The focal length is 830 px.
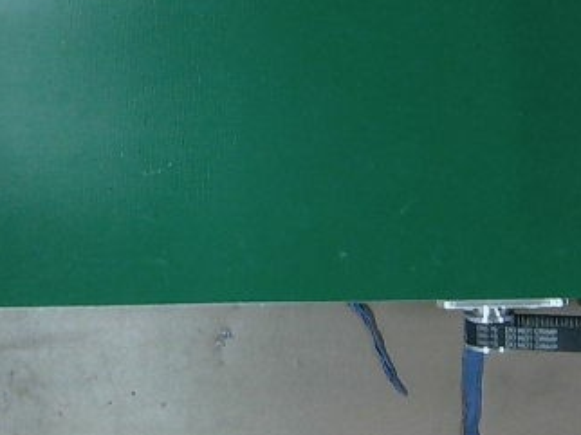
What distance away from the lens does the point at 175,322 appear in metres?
0.401

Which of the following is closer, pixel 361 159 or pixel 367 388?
pixel 361 159

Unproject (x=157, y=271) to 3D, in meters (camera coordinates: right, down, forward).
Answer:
(-0.051, 0.021, 0.327)

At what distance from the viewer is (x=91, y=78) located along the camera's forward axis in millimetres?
323

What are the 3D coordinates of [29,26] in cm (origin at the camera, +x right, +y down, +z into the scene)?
(-10.1, -7.4, 32.3)

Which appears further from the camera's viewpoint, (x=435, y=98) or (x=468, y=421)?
(x=468, y=421)

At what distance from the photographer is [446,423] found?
394 mm

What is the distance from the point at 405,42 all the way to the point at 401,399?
17.3 centimetres

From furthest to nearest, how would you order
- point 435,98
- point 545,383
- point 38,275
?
1. point 545,383
2. point 38,275
3. point 435,98

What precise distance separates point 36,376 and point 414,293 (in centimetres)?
19.9

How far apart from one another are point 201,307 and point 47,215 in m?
0.098

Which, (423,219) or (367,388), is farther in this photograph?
(367,388)

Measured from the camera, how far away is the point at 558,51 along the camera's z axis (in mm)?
305

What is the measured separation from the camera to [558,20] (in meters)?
0.304

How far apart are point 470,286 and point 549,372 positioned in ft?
0.329

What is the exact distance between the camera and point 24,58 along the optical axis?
0.325m

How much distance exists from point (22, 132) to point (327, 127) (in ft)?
0.392

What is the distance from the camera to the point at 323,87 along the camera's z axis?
12.40 inches

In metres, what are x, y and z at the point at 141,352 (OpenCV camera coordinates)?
(-0.071, 0.064, 0.405)

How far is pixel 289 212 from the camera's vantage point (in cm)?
32.0

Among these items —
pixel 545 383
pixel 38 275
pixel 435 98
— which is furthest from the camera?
pixel 545 383

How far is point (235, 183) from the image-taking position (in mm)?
321

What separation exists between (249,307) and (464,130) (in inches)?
5.57
